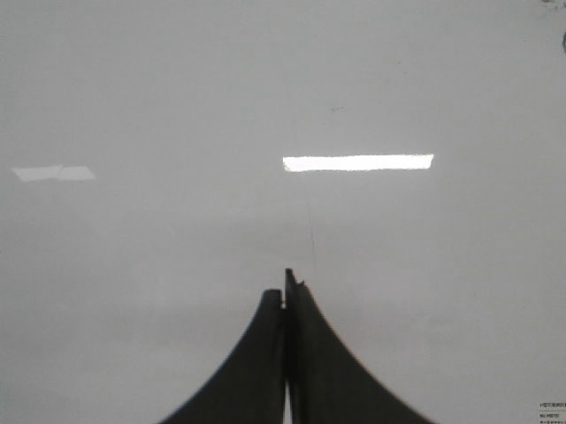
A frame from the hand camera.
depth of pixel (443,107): 303mm
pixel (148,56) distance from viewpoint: 330mm
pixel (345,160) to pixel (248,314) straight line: 132mm
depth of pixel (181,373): 322mm
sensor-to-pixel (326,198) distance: 311mm
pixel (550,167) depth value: 297mm
